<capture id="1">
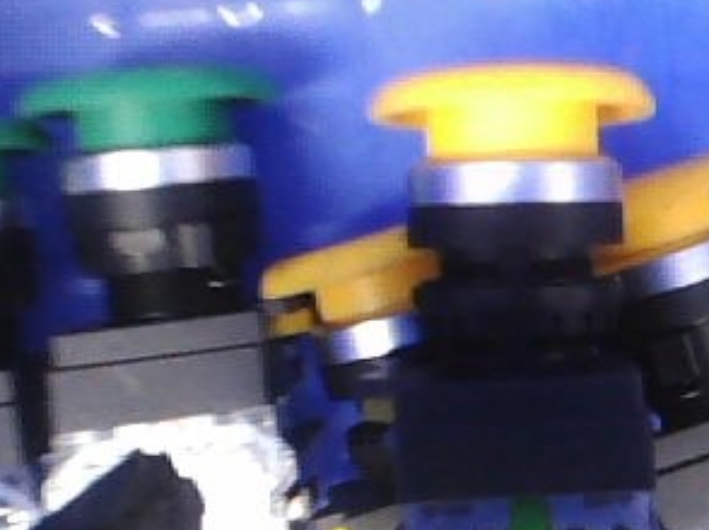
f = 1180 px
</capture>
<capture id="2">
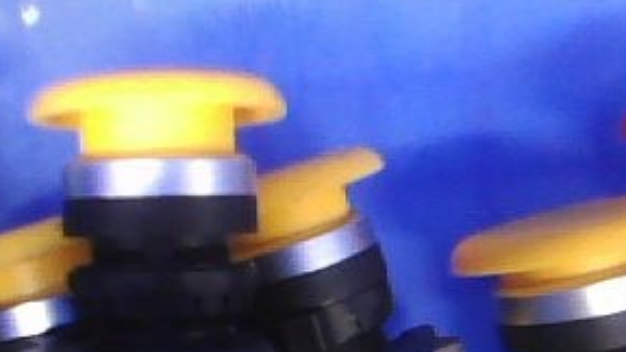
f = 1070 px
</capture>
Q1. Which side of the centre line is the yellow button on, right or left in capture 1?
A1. right

